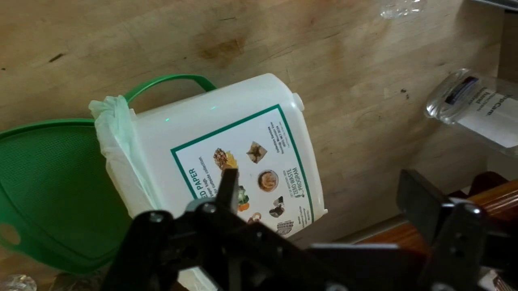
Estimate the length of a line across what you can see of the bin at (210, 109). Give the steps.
Actual span ≈ 21.0 cm
Edge pixels: (111, 179), (313, 150)
Span in the image = sqrt((313 - 111)^2 + (179 - 150)^2) = 204 px
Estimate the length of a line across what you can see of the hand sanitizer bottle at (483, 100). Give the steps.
Actual span ≈ 8.5 cm
Edge pixels: (471, 130), (493, 78)
Span in the image = sqrt((493 - 471)^2 + (130 - 78)^2) = 56 px
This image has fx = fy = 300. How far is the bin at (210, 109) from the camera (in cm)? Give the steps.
Distance = focal length * actual span / span in the image = 300 * 21.0 / 204 = 30.9 cm
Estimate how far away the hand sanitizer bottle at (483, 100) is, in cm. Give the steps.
Distance = focal length * actual span / span in the image = 300 * 8.5 / 56 = 45.5 cm
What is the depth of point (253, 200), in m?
0.333
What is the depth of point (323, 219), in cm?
63.5
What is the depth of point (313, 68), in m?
0.474
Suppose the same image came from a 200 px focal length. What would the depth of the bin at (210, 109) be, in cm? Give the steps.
Distance = focal length * actual span / span in the image = 200 * 21.0 / 204 = 20.6 cm
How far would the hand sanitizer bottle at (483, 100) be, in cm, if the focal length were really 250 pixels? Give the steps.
Distance = focal length * actual span / span in the image = 250 * 8.5 / 56 = 37.9 cm
